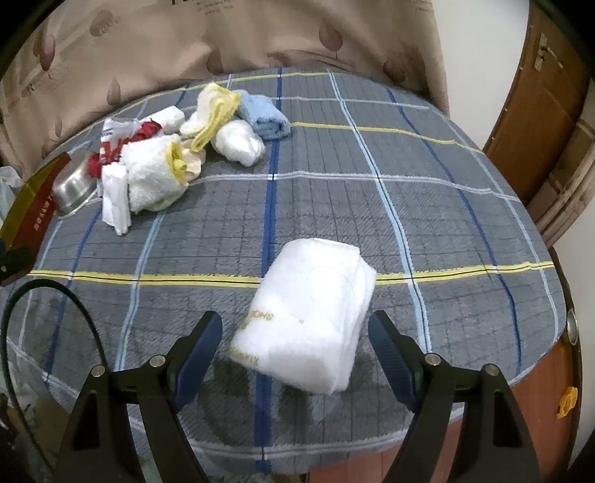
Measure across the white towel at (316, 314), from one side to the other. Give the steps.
Real span ≈ 6.0 cm
Edges: (253, 298), (361, 326)
Apparent span = √((361 − 253)² + (326 − 298)²) = 112 px
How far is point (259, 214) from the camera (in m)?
0.18
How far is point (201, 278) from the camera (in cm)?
15.0
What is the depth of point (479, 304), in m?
0.13
